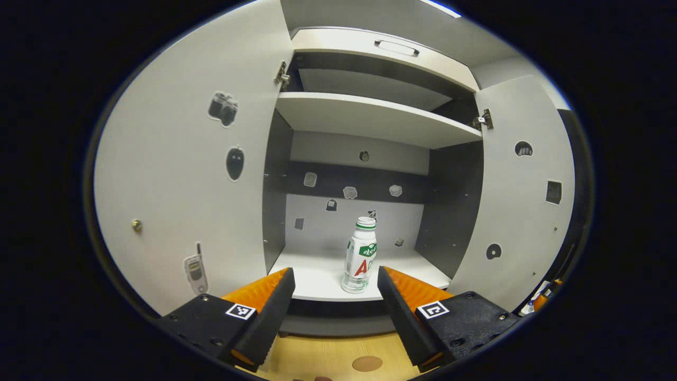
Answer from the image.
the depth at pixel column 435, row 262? 44.6cm.
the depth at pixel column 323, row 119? 39.9cm.
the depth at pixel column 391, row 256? 53.6cm.
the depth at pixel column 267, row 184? 33.7cm.
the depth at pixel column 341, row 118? 38.5cm.
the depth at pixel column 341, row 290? 34.4cm.
